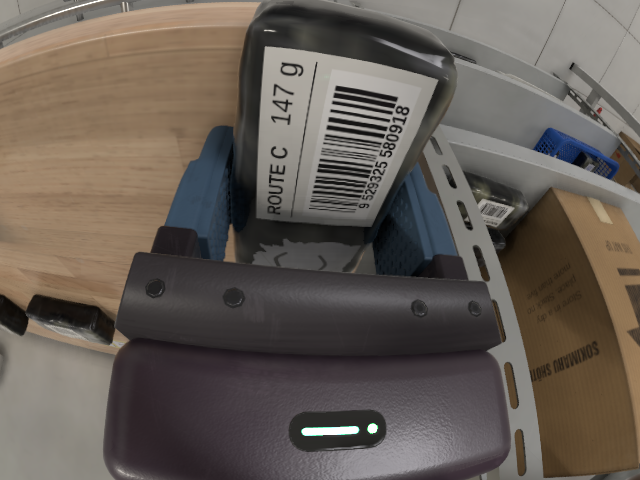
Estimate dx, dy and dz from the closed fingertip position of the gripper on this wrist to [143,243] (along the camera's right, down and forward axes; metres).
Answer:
(-0.121, 0.032, 0.063)

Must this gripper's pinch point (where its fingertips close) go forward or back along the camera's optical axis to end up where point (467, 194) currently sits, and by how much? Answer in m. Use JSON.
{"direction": "forward", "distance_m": 0.124}

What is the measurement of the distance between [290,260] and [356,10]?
3.81 inches

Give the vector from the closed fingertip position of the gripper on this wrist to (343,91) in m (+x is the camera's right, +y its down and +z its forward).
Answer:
(0.010, -0.007, -0.060)

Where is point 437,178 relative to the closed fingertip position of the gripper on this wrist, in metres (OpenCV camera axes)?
(0.110, -0.026, 0.129)

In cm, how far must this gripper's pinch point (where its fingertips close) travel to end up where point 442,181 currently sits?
17.3

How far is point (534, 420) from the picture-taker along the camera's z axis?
0.14m

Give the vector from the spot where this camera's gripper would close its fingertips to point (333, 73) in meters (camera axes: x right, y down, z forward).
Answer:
(0.007, -0.009, -0.064)

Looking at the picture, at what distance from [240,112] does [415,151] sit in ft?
0.17

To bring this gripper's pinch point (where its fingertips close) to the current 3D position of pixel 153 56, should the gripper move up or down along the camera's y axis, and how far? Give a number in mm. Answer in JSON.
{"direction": "up", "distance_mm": 41}

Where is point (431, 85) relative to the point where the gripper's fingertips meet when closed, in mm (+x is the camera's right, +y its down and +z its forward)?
(32, -9, -63)

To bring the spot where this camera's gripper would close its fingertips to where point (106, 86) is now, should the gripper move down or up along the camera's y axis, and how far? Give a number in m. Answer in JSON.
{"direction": "up", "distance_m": 0.036}

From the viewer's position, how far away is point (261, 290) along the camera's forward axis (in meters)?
0.07

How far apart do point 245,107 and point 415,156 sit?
0.05 metres

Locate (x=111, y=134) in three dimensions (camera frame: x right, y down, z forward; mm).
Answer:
(-100, -51, 117)

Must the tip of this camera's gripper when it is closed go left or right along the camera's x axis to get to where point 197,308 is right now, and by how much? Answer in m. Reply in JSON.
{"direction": "left", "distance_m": 0.021}

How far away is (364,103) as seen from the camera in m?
0.07

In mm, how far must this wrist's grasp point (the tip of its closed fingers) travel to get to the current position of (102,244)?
176

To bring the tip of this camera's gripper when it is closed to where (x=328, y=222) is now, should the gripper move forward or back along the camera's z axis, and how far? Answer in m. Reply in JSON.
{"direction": "back", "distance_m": 0.020}

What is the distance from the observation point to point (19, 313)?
1.094 feet
